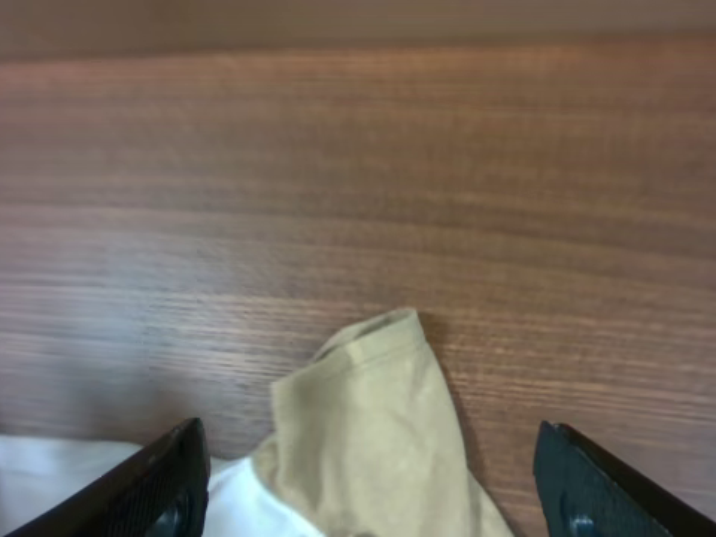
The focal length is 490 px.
Compute the lateral displacement of the tan cloth at 360,460 from the center of the fingertips. Answer in millimetres. Return JSON. Positive means right.
Answer:
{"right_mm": -10}
How far ahead along the tool axis is the tan cloth at 360,460 from the TCP? Answer in millimetres. Return JSON.
Answer:
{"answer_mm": 78}
